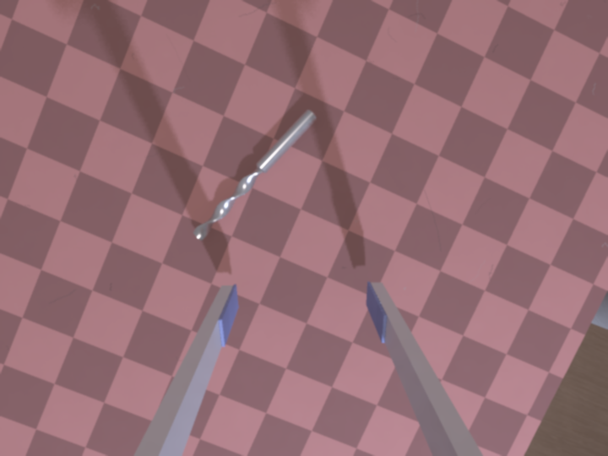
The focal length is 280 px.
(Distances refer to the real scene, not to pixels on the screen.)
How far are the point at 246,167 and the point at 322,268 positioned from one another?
0.068 m

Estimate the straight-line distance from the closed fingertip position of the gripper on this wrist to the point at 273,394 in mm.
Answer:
64

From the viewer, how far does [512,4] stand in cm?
14.9

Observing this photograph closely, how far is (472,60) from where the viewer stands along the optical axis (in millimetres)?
150

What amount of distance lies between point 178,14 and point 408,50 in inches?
4.67

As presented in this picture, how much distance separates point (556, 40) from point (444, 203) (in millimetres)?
104

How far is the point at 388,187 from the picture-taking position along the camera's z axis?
6.04 inches

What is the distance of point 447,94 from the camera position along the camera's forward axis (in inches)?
5.94

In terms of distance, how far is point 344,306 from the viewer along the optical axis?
0.515ft

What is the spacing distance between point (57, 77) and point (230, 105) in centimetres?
8.7

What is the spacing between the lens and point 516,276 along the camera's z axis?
159 mm

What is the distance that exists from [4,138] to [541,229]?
288 mm

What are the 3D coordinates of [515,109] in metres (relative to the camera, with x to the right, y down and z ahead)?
(0.113, -0.064, 0.153)

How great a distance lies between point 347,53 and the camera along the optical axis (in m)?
0.148

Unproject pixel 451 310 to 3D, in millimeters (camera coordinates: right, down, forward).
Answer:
(83, 46, 159)

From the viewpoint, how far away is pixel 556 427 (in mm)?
948

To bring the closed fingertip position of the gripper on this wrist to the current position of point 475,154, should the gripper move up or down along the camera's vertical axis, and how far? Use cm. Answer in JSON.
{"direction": "up", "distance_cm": 7.3}

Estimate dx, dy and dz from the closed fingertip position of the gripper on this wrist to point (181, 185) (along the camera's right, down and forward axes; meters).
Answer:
(-0.064, -0.056, 0.006)

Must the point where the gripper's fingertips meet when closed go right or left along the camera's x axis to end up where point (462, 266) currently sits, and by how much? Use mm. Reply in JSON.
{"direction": "right", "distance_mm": 89}

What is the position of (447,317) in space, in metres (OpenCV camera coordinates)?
(0.080, 0.050, 0.160)

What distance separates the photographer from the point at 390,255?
156 millimetres

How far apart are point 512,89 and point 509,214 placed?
6.6 cm
